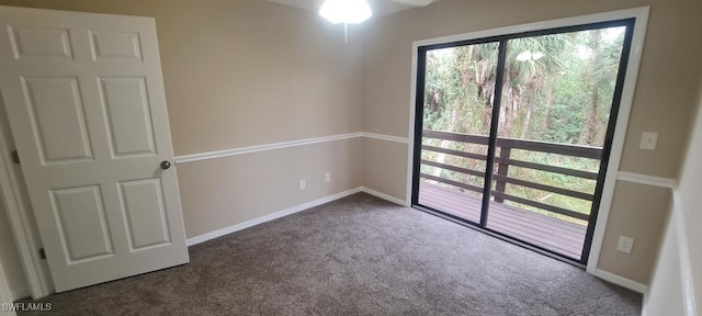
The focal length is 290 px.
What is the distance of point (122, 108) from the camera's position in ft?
6.75

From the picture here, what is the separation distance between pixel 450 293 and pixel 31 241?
3.00 m

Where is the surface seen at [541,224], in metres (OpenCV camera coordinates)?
(2.17, 0.76, 3.27)

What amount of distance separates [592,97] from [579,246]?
1.48 m

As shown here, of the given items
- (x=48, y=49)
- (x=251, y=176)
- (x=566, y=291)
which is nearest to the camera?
(x=48, y=49)

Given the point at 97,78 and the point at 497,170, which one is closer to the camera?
the point at 97,78

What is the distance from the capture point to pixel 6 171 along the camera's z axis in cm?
185

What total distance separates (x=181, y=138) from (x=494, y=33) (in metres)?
2.98

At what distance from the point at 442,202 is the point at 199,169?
3008 mm

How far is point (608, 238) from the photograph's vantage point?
225 centimetres

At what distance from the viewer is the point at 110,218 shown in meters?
2.16

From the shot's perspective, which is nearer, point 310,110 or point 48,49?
point 48,49

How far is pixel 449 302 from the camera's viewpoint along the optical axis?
204cm

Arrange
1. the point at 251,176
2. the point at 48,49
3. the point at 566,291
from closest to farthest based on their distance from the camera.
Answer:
the point at 48,49
the point at 566,291
the point at 251,176

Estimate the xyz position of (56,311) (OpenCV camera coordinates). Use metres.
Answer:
(-1.98, 1.03, 1.92)

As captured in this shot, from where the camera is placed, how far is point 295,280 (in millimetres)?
2271

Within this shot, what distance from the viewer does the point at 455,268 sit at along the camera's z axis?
7.97 ft

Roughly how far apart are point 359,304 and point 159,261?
5.54 feet

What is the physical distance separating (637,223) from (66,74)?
4.09 metres

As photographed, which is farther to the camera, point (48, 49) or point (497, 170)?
point (497, 170)

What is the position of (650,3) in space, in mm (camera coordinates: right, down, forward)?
(1958, -1006, 1871)

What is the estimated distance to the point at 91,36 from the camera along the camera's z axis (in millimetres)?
1893

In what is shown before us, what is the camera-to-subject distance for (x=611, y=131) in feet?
7.06
